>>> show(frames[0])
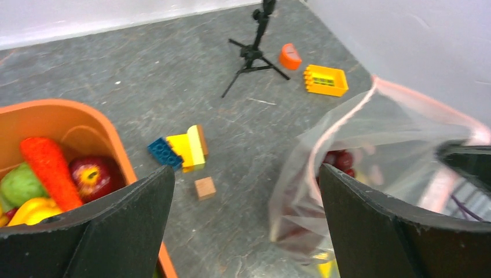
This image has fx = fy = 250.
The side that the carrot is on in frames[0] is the left.
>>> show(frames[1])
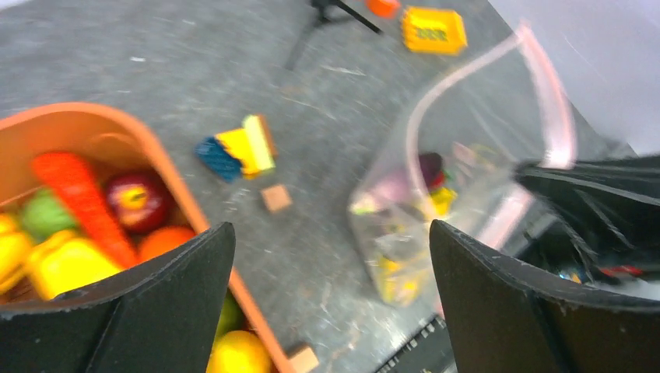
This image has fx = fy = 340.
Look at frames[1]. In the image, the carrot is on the left.
